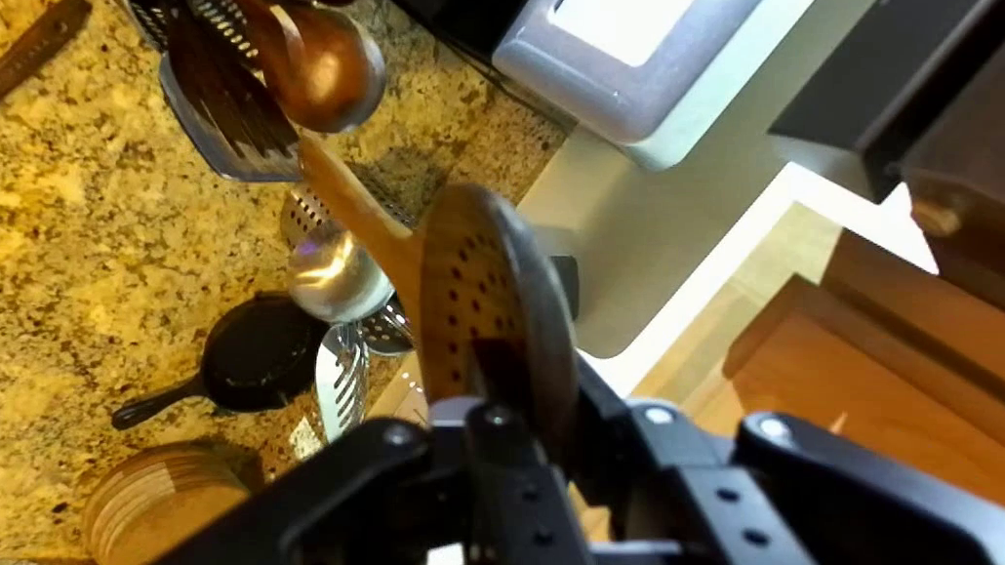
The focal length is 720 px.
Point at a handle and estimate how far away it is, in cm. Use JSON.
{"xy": [147, 405], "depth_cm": 79.2}
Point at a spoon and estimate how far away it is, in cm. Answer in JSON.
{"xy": [321, 60], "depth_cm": 42.3}
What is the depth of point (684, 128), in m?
0.53
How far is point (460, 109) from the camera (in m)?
0.78
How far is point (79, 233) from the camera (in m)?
0.65
